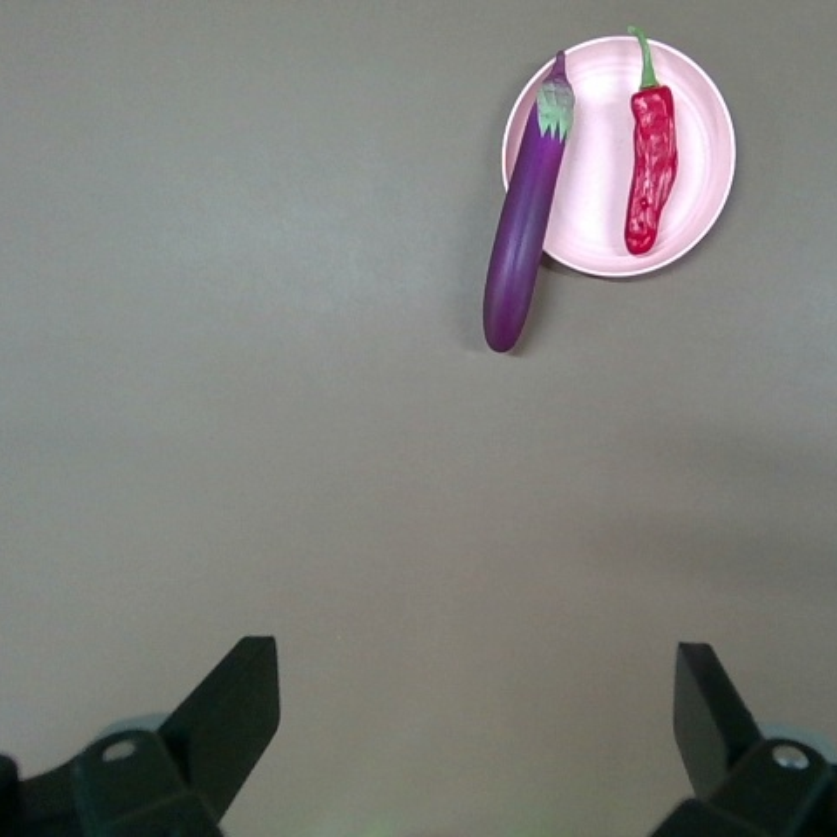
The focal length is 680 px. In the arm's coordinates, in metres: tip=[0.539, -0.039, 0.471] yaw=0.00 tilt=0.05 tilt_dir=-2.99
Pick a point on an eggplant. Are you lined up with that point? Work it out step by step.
Eggplant: pixel (525, 234)
Where the gripper would land: (532, 444)
Error right in the image ≈ 0.000 m
Error up in the image ≈ 0.180 m
Image right, in the arm's axes = (cos(yaw), sin(yaw)) = (cos(0.00), sin(0.00)) = (1.000, 0.000)
Image up, in the arm's axes = (-sin(yaw), cos(yaw)) = (0.000, 1.000)
Move = error right · image right + error up · image up = 0.000 · (1.000, 0.000) + 0.180 · (0.000, 1.000) = (0.000, 0.180) m
Goal = tip + move = (0.539, -0.039) + (0.000, 0.180) = (0.539, 0.141) m
Distance to move = √(0.000² + 0.180²) = 0.180 m
Lined up (within 0.02 m)? 0.180 ≥ 0.02, so no
